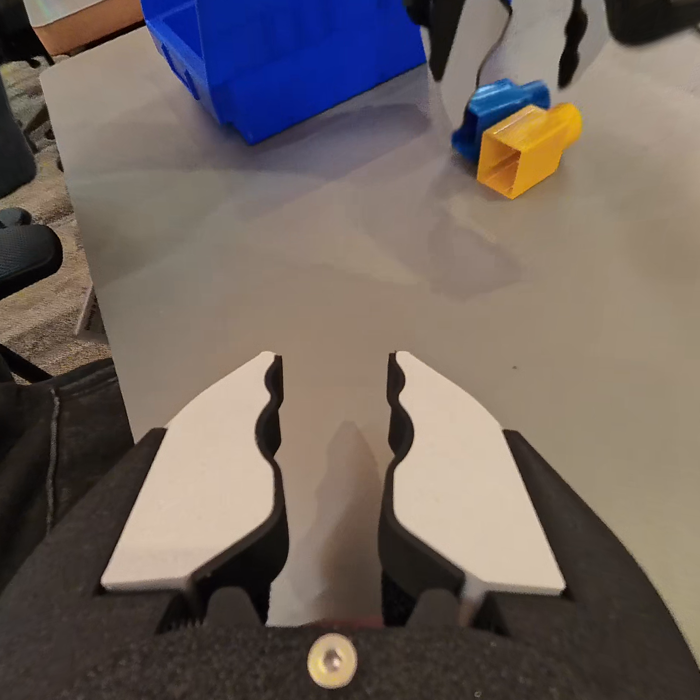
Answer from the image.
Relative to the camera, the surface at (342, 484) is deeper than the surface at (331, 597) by 1 in.
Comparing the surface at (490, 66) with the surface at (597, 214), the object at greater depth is the surface at (490, 66).
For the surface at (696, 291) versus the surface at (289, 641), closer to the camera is the surface at (289, 641).
